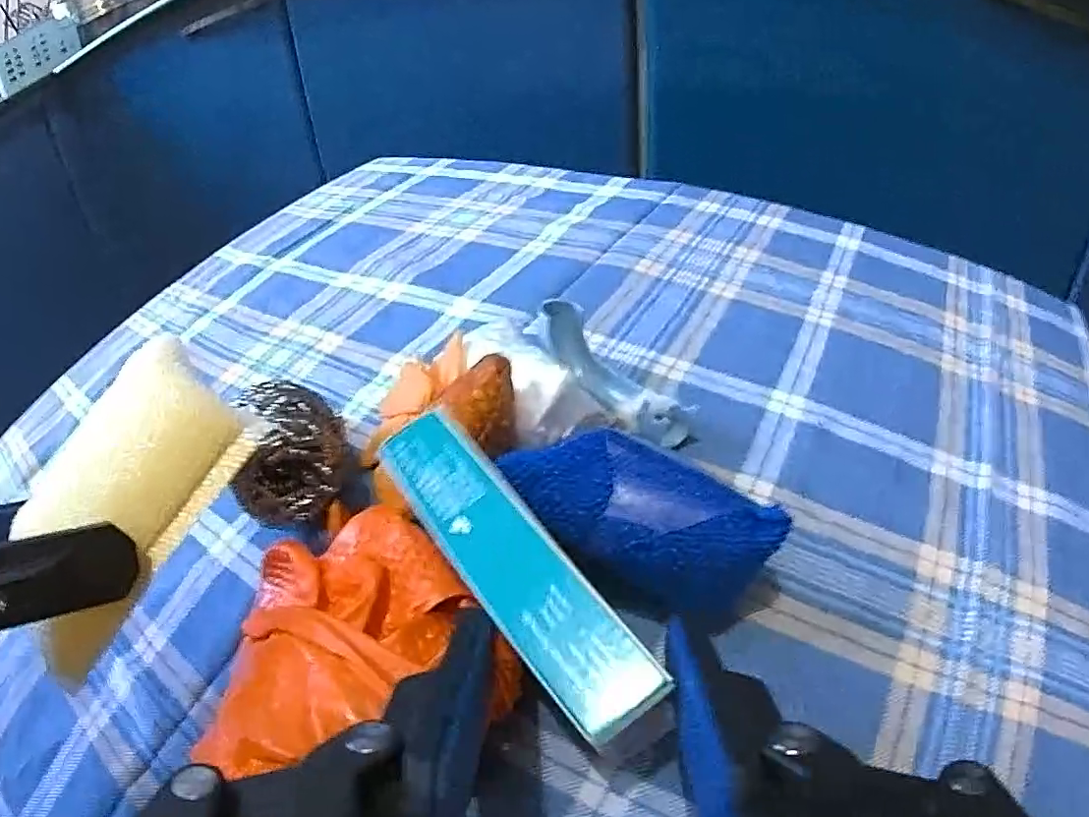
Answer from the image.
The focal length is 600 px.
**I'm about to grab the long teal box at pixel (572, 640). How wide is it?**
Roughly 0.8in.

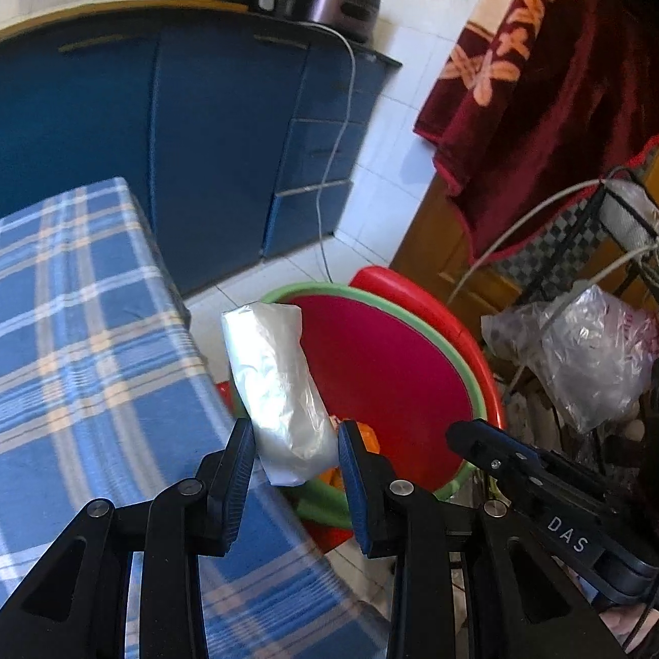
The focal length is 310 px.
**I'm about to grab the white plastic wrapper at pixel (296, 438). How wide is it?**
Roughly 1.2in.

